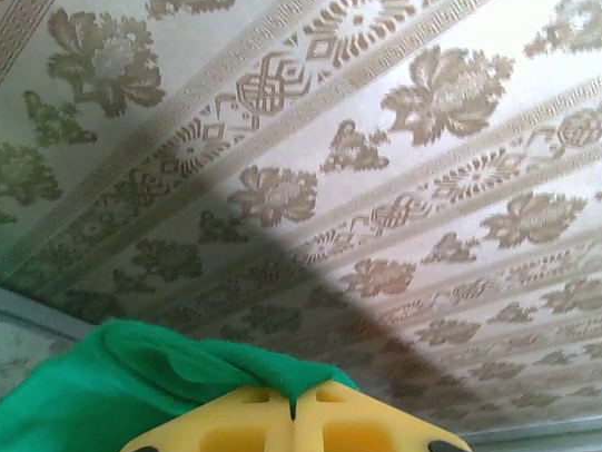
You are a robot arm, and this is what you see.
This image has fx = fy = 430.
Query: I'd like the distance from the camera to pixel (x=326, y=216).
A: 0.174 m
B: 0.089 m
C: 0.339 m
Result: C
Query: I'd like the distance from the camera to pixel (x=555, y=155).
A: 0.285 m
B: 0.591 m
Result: A
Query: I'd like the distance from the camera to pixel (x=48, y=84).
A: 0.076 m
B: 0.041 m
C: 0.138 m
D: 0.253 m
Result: D
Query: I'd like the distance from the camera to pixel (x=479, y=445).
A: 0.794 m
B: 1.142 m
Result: A
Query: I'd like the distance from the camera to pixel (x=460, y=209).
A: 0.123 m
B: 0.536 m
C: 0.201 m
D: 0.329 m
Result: D
